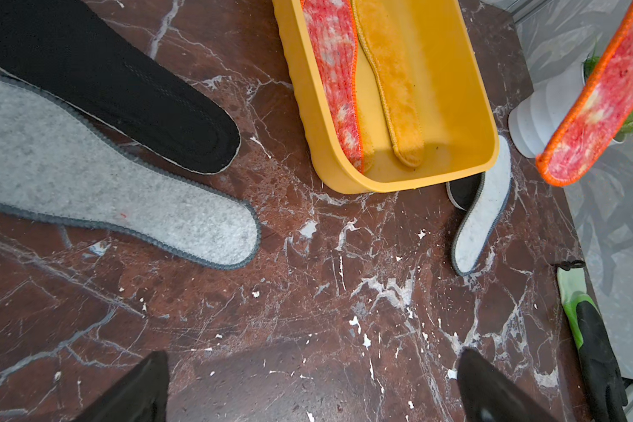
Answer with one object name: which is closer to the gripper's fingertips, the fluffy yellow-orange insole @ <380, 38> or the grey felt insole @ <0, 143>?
The grey felt insole

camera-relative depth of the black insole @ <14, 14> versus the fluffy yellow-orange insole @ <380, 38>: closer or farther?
Closer

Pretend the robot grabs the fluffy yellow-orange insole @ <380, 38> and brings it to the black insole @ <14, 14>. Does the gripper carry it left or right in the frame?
Left

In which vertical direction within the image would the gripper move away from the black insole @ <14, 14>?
Down

